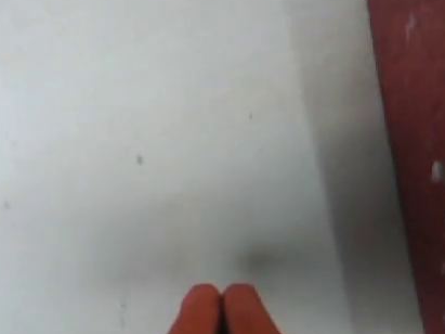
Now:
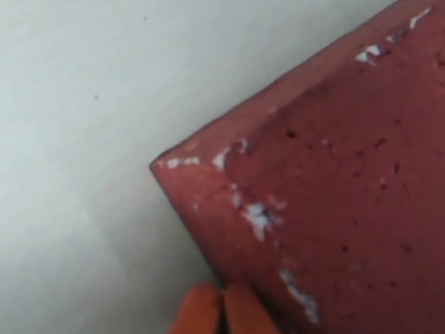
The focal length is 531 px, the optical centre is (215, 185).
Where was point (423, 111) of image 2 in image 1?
out of view
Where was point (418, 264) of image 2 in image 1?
out of view
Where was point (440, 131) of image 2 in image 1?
out of view
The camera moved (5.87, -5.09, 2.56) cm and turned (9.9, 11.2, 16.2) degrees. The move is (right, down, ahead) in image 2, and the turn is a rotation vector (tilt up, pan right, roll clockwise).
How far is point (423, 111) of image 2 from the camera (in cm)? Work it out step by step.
Same point in image 1: out of view, so can't triangulate
Depth ≈ 10.9 cm
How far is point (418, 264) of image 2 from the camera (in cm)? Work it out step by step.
Same point in image 1: out of view, so can't triangulate
Depth ≈ 10.7 cm
